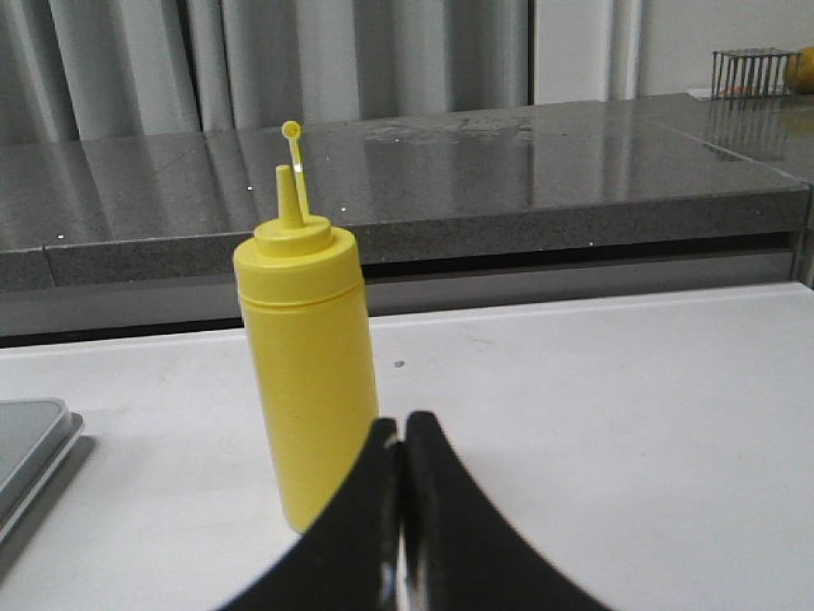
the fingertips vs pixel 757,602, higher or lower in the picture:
higher
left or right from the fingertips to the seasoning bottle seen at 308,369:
left
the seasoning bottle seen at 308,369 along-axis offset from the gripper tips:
17.2 cm
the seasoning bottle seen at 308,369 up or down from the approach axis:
down
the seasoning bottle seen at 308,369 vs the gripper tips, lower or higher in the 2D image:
higher
